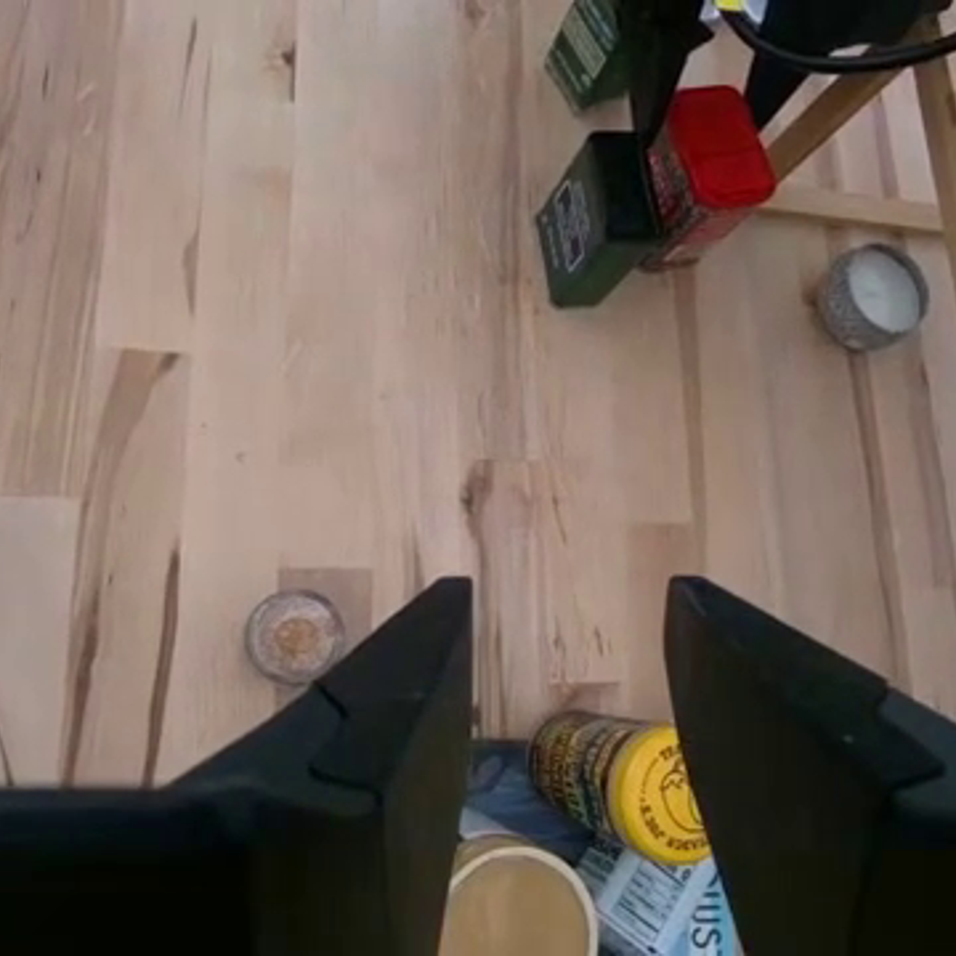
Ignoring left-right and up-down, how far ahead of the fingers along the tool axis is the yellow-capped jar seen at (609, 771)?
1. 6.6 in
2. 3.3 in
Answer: 1
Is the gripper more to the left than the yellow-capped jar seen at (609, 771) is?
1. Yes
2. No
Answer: 1
